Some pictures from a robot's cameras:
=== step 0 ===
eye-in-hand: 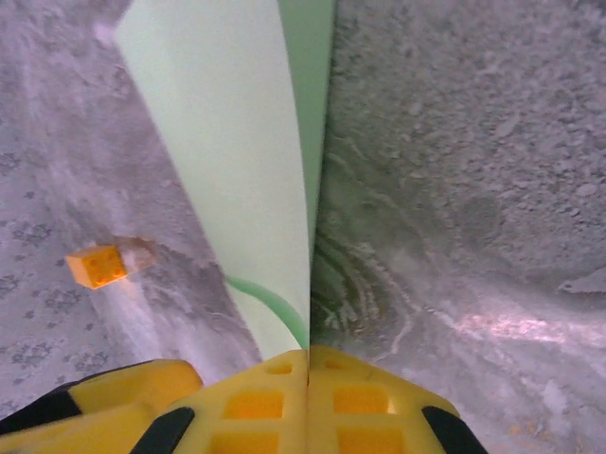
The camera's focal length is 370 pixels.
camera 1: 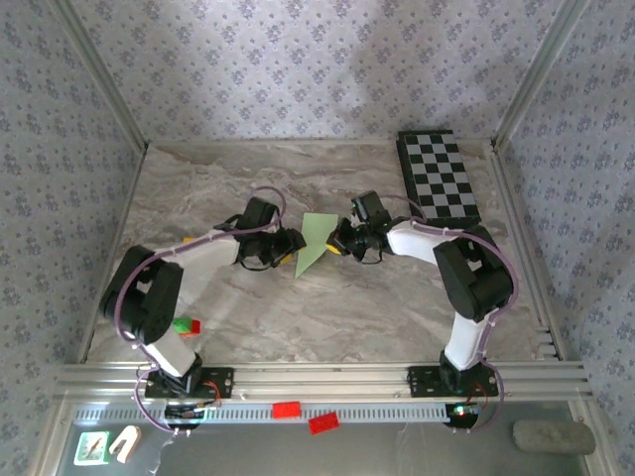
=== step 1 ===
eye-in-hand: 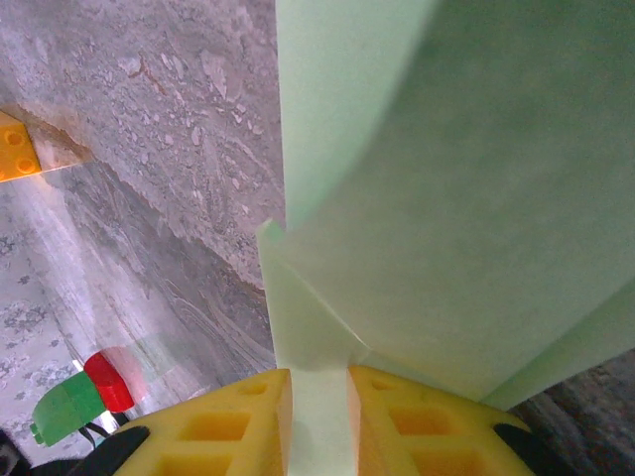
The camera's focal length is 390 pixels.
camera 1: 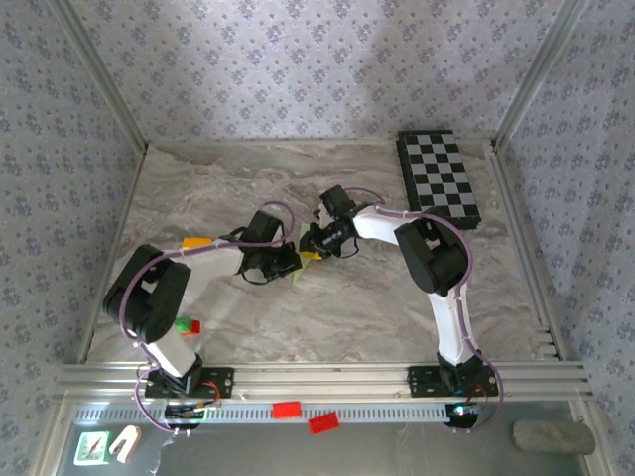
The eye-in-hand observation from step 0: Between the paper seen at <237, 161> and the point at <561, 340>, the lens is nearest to the point at <561, 340>.
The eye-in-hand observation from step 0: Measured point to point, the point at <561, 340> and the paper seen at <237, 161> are 12.5 cm apart.
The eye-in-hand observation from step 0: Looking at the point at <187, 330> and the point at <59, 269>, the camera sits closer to the point at <187, 330>.
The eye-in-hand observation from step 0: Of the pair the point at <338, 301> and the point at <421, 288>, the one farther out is the point at <338, 301>.
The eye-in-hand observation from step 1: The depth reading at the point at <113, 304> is 25.0 cm.
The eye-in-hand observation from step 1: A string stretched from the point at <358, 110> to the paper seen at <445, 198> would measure 2.0 cm.
